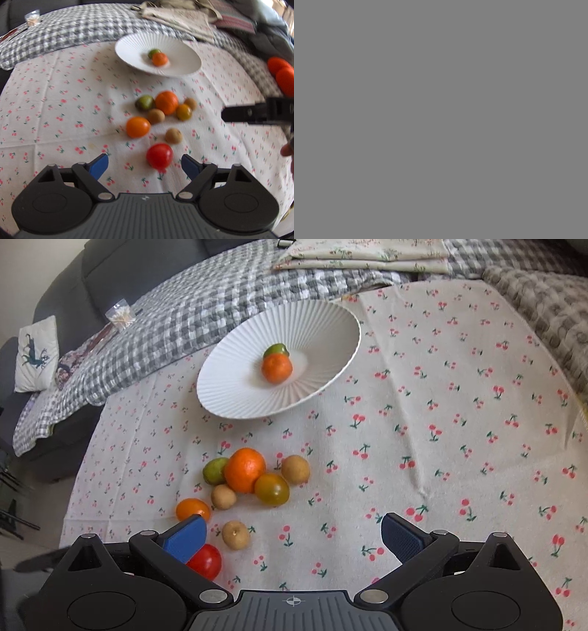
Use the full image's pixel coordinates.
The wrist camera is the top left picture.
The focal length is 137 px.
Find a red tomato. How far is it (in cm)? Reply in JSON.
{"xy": [159, 155], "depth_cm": 18.2}
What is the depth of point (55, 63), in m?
0.29
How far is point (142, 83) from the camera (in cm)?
28.1
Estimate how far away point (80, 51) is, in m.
0.32
